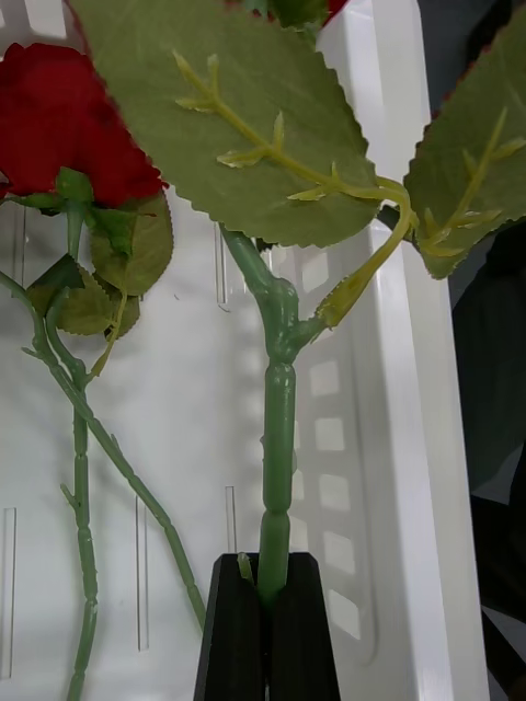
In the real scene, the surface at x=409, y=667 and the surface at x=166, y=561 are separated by 11.8 cm, point to point.
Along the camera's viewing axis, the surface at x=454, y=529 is 27.3 cm out.
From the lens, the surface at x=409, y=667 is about 15.3 cm away.
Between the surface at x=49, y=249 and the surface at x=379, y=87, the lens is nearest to the surface at x=379, y=87.
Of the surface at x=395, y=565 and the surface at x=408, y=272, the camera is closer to the surface at x=395, y=565.
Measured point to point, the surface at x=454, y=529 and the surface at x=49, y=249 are 29.3 cm apart.
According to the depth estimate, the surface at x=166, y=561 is 21.5 cm from the camera.
